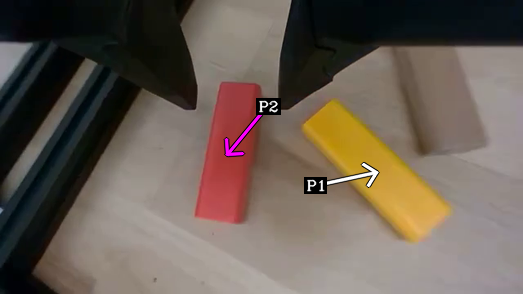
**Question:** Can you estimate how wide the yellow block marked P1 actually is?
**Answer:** 2.5 cm or so.

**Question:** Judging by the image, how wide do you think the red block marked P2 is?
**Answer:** Maybe 2.5 cm.

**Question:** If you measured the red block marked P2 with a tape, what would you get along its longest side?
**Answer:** Around 7.5 cm long.

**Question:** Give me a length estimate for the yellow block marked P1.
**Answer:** close to 7.5 cm

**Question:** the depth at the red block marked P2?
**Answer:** It's roughly 13.9 cm from the lens.

